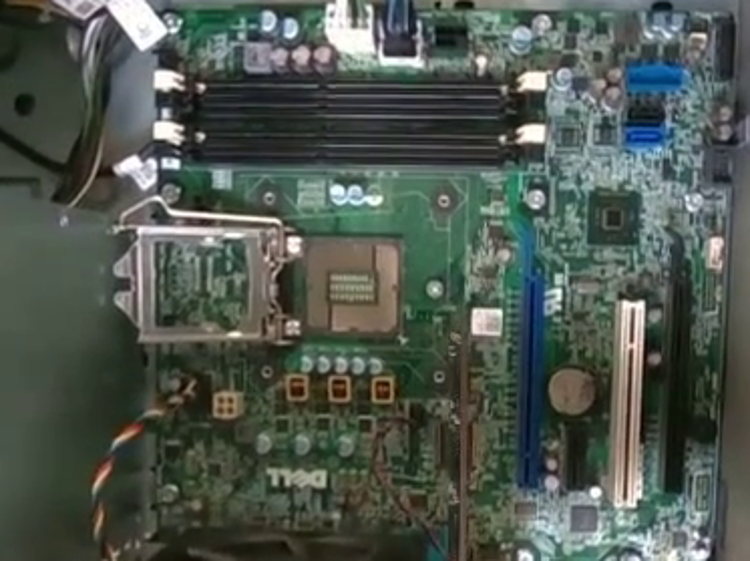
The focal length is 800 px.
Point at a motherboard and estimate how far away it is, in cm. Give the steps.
Pixel: (429, 270)
Endpoints: (130, 263), (724, 303)
Size in pixels = √((724 − 130)² + (303 − 263)²) = 595 px
Actual size ≈ 24.8 cm
Distance = focal length × actual size / size in pixels = 800 × 24.8 / 595 = 33.3 cm
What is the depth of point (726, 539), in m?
0.338
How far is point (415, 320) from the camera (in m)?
0.345
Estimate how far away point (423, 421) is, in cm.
34.8
